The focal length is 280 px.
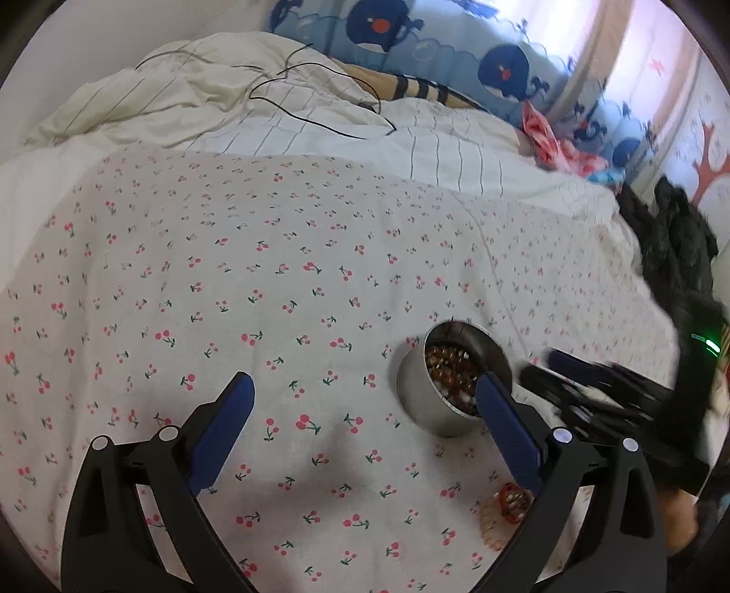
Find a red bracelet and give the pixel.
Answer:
[513,502]

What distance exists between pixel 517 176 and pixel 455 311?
47.7 cm

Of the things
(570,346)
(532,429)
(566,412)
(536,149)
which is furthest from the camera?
(536,149)

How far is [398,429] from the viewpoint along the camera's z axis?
0.689 ft

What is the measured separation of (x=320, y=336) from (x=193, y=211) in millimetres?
234

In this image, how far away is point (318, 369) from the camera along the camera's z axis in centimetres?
22.5

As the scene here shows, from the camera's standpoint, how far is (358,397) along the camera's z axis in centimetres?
21.8

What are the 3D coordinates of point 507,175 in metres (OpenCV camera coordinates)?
(0.338, -0.286, 0.553)

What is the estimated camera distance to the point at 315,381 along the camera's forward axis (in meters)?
0.22

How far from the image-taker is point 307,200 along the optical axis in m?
0.36

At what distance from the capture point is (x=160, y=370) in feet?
0.59

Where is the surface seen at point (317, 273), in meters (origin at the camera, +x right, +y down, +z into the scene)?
(-0.046, -0.024, 0.278)

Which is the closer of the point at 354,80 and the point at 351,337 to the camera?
the point at 351,337

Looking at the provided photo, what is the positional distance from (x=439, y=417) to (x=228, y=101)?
697 mm

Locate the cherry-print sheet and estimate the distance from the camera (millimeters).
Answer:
(274, 283), 258 millimeters

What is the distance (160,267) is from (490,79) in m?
1.09

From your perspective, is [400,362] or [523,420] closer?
[523,420]

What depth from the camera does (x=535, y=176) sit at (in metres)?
0.58

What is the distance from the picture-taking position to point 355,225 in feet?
1.13
